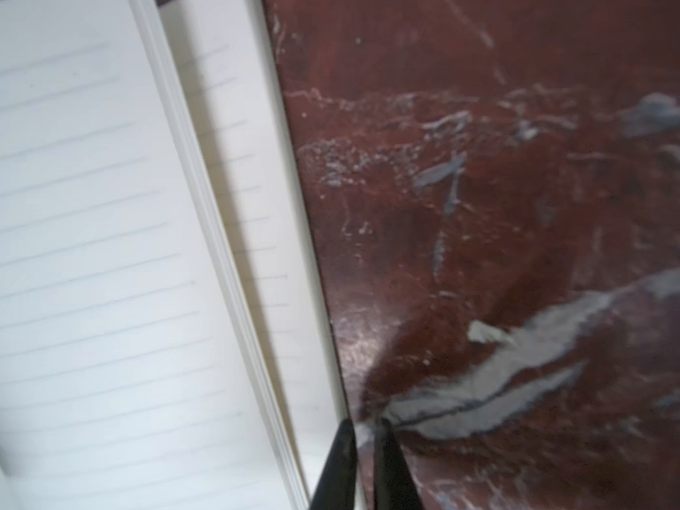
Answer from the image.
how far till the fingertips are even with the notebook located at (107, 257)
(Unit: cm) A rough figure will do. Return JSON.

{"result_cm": 2}

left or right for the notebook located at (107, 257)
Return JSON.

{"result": "left"}

